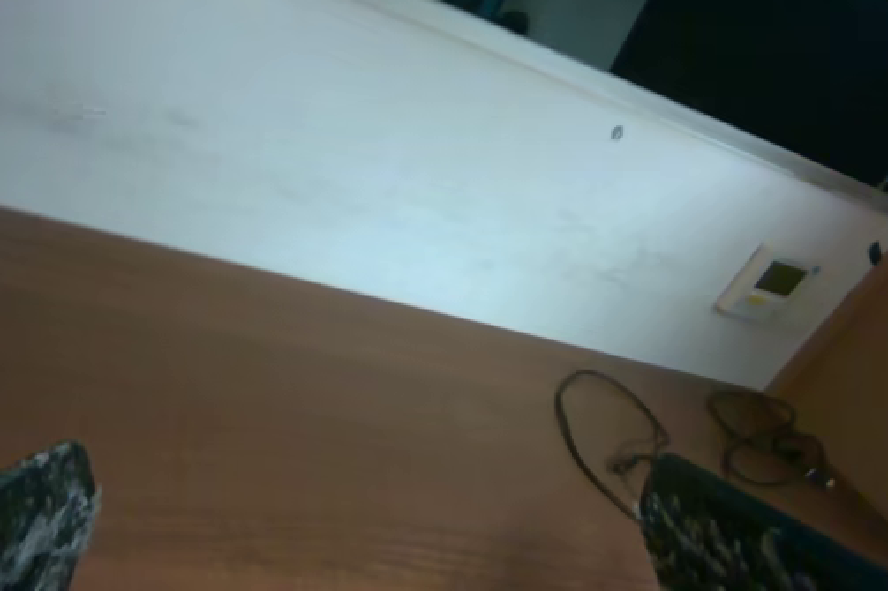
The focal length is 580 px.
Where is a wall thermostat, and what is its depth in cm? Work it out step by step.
Pixel: (772, 279)
Edges: (743, 316), (789, 258)
Apparent size = sqrt((789 - 743)^2 + (316 - 258)^2) = 74 px
Real size: about 11.5 cm
Depth = focal length * real size / apparent size = 580 * 11.5 / 74 = 90.1 cm
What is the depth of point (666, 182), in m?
0.80
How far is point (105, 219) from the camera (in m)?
0.70
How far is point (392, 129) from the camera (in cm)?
69.7
